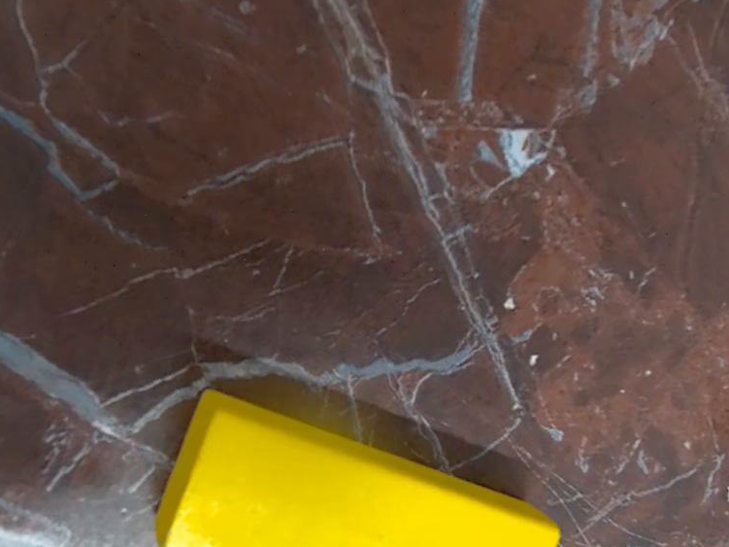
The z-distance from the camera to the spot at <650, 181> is 168mm.
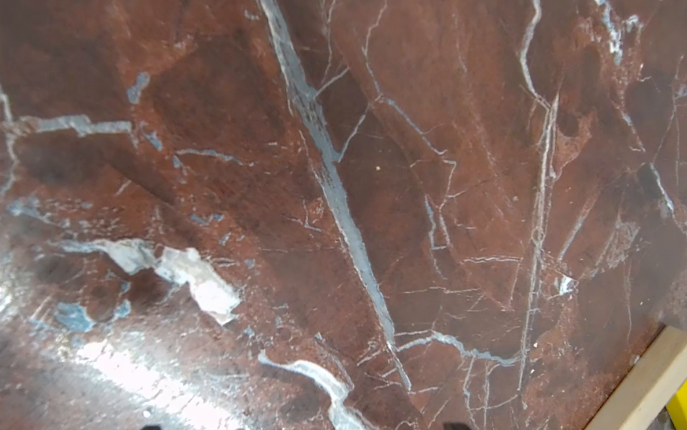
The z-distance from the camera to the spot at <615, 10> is 177mm.
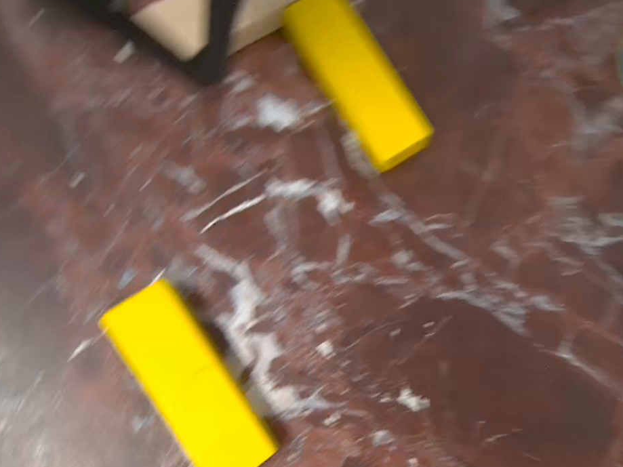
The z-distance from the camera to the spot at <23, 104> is 267mm.
